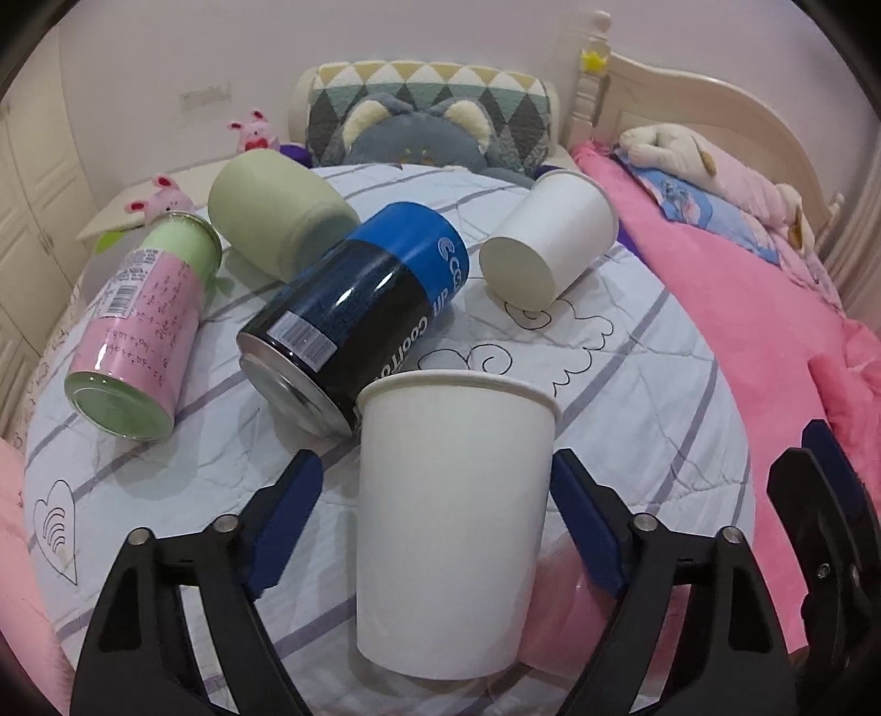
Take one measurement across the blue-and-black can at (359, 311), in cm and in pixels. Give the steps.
True size: about 5.7 cm
Edge pixels: (305, 271), (410, 349)
Apparent size = sqrt((410 - 305)^2 + (349 - 271)^2) = 131 px
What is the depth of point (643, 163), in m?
0.709
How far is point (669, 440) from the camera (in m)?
0.157
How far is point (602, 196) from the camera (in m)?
0.187
